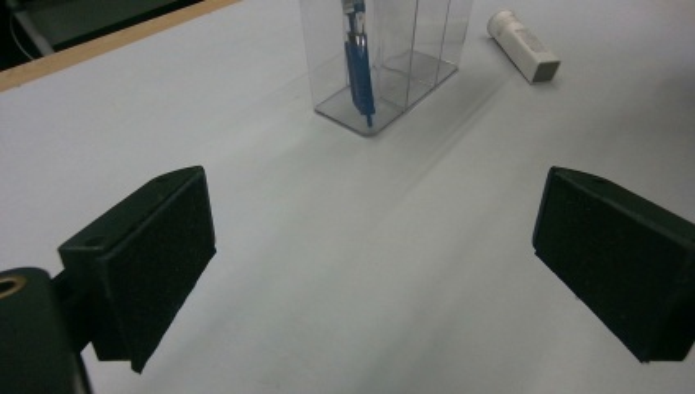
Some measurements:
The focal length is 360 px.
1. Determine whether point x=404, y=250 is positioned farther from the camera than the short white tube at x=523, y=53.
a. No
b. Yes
a
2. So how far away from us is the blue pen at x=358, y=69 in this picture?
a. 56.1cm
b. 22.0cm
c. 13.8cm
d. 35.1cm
b
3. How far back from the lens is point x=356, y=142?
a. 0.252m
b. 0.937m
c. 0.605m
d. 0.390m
a
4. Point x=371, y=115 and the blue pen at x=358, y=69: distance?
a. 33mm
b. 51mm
a
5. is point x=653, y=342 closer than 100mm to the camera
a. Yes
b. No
a
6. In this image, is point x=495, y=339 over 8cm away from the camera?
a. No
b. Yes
b
